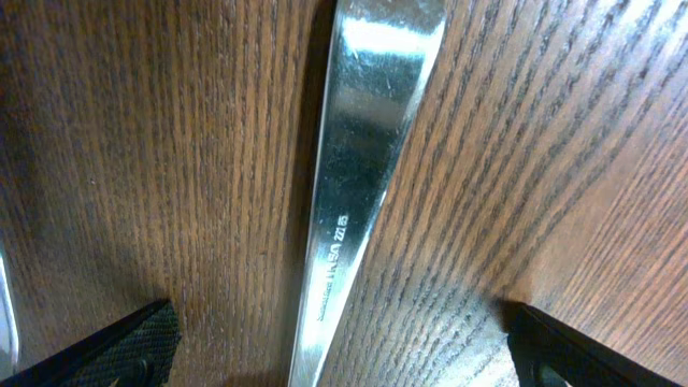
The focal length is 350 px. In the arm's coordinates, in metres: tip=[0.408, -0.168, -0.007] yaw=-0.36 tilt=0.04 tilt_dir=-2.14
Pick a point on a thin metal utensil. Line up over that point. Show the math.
Thin metal utensil: pixel (385, 31)
Spot straight below the gripper: (340, 320)
Error right in the picture ≈ 0.008 m
Error up in the picture ≈ 0.072 m
Picture right, in the arm's axes = (cos(yaw), sin(yaw)) = (cos(-0.36), sin(-0.36)) = (0.936, -0.352)
Picture up, in the arm's axes = (-sin(yaw), cos(yaw)) = (0.352, 0.936)
Move = error right × picture right + error up × picture up = 0.008 × (0.936, -0.352) + 0.072 × (0.352, 0.936) = (0.033, 0.065) m
New position = tip + move = (0.408, -0.168) + (0.033, 0.065) = (0.441, -0.103) m
Distance to move = √(0.033² + 0.065²) = 0.073 m
Lined up already (within 0.02 m)? 0.073 ≥ 0.02, so no
